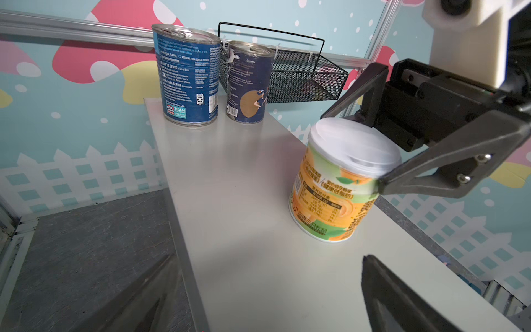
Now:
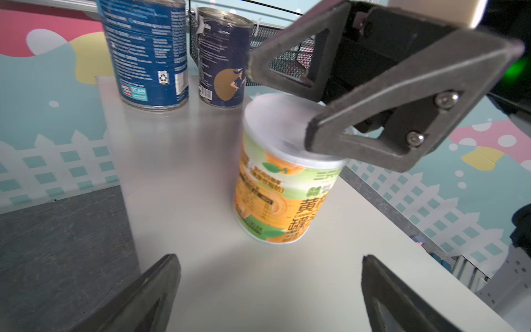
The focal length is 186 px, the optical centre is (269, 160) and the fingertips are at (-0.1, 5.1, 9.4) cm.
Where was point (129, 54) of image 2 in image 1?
[175, 82]
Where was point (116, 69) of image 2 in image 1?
[164, 93]
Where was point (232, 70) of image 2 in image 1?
[256, 92]
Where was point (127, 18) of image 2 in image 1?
[177, 55]
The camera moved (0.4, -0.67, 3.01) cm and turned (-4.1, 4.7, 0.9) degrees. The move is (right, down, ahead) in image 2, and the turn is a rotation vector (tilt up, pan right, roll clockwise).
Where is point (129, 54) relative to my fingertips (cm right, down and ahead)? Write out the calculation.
Match in image 1: (175, 82)
Lens distortion: small
Corrected for the turn = (175, 82) rotated by (4.1, -4.7, -0.9) degrees = (150, 63)
Shift in x = 150 − 129 = 21 px
Pixels from centre = 150 − 269 = -119 px
Depth = (focal length × move right − pixels from centre × move ahead) ÷ shift = (186 × 0.4 − (-119) × 3.01) ÷ 21 = (74.4 − (-358.19)) ÷ 21 = 432.59 ÷ 21 = 20.6 cm
Right of the camera ≈ -15.6 cm
Down from the camera ≈ -11.0 cm
Offset = (right, down, depth) − fingertips = (-15.6, -11.0, 20.6) − (-0.1, 5.1, 9.4) = (-15.5, -16.1, 11.2) cm
Between the fingers? no
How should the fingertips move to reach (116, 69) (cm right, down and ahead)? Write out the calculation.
Match in image 1: (164, 93)
Lens distortion: small
Corrected for the turn = (164, 93) rotated by (4.1, -4.7, -0.9) degrees = (138, 75)
Shift in x = 138 − 116 = 22 px
Pixels from centre = 138 − 269 = -131 px
Depth = (focal length × move right − pixels from centre × move ahead) ÷ shift = (186 × 0.4 − (-131) × 3.01) ÷ 22 = (74.4 − (-394.31)) ÷ 22 = 468.71 ÷ 22 = 21.3 cm
Right of the camera ≈ -17.6 cm
Down from the camera ≈ -9.8 cm
Offset = (right, down, depth) − fingertips = (-17.6, -9.8, 21.3) − (-0.1, 5.1, 9.4) = (-17.5, -14.9, 11.9) cm
Between the fingers? no
